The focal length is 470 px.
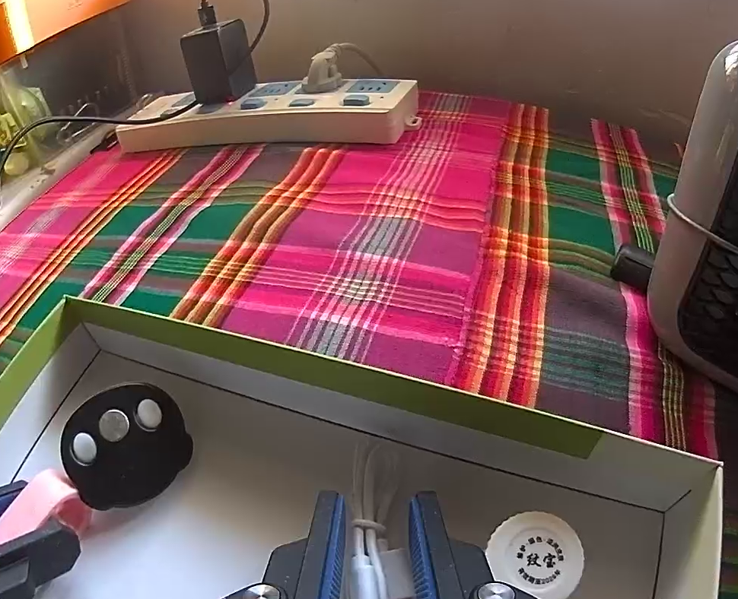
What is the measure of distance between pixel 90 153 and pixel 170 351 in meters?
0.368

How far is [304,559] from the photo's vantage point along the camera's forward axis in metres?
0.083

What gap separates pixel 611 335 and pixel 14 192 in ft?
1.739

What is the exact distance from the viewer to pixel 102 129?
0.463m

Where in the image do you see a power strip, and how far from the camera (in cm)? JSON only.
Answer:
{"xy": [269, 115], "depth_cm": 31.5}

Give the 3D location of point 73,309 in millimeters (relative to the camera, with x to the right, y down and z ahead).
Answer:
(-124, -1, 171)

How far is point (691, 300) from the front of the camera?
0.137 m

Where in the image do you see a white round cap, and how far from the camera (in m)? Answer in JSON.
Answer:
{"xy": [536, 559], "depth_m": 0.098}

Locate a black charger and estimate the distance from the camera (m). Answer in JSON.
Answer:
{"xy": [217, 61], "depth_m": 0.318}

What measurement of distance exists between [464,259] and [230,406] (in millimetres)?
121

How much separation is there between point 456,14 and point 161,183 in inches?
11.46

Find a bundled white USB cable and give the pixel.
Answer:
(372,563)

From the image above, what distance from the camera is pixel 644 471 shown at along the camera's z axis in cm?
10.7

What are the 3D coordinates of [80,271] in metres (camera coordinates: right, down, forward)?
(-0.171, -0.024, 0.243)

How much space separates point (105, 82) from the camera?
1.518 ft

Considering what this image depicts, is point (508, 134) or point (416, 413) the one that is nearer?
point (416, 413)

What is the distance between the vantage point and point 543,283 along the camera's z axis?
19.8 cm

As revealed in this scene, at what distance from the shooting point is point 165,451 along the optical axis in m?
0.137

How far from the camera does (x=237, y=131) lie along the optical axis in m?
0.331

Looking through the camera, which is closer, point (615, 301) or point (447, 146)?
point (615, 301)

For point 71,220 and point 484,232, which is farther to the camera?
point 71,220
